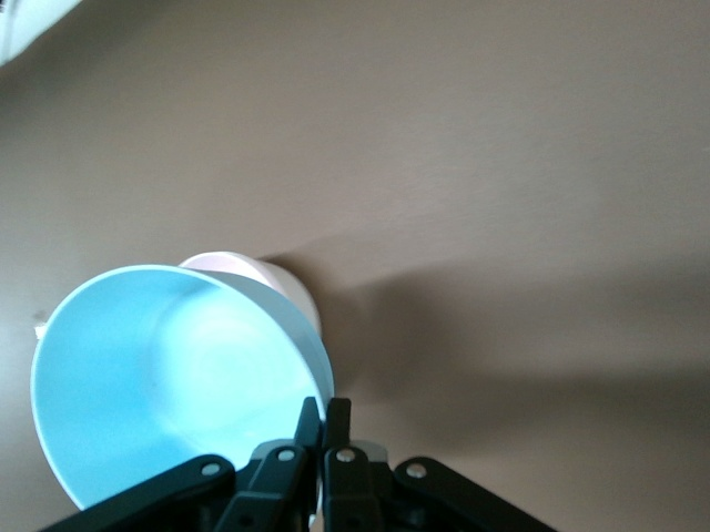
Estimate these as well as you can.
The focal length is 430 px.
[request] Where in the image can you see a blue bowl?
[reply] (172, 384)
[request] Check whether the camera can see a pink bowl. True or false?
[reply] true
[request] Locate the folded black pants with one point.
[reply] not in this picture
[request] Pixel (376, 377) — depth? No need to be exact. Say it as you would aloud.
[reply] two hundred ninety-four millimetres
